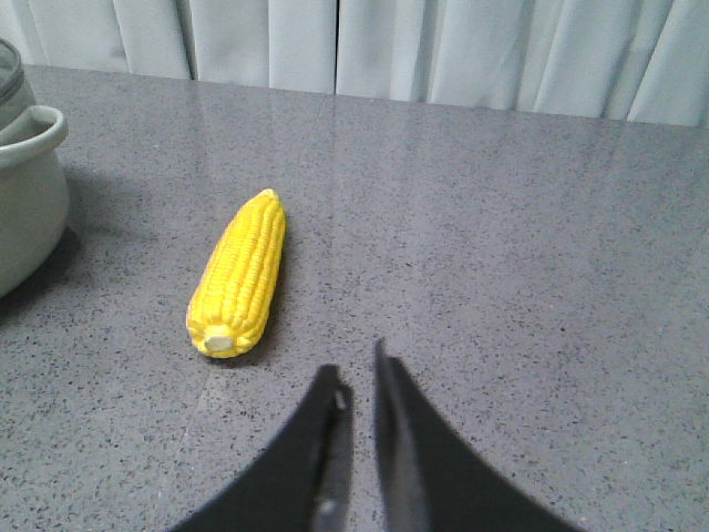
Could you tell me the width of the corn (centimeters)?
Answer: 4.9 centimetres
